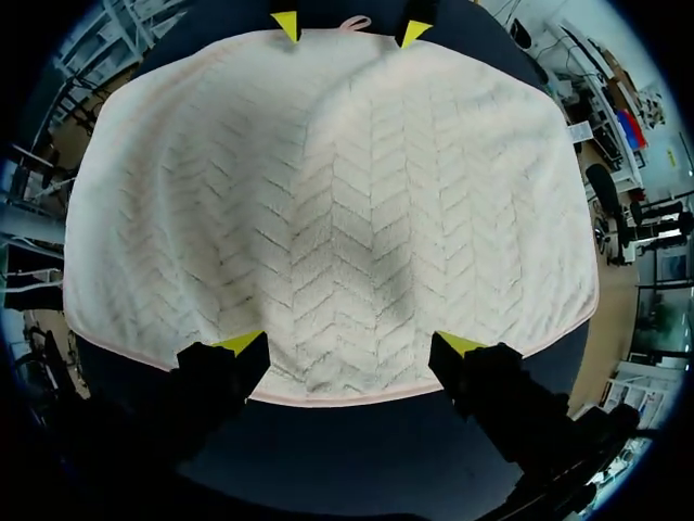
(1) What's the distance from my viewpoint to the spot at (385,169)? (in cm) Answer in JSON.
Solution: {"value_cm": 15.4}
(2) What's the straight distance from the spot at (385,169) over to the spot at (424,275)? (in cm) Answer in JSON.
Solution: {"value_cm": 7.8}
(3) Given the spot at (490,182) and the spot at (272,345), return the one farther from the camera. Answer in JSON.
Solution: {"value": "spot at (490,182)"}
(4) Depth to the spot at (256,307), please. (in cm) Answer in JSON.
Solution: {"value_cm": 13.3}
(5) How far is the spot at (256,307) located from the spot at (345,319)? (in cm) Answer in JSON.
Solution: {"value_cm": 5.7}
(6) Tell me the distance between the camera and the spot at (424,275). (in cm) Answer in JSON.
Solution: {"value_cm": 14.7}
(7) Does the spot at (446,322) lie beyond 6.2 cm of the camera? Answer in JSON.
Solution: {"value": true}
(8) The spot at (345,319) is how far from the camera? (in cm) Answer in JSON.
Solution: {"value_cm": 13.8}
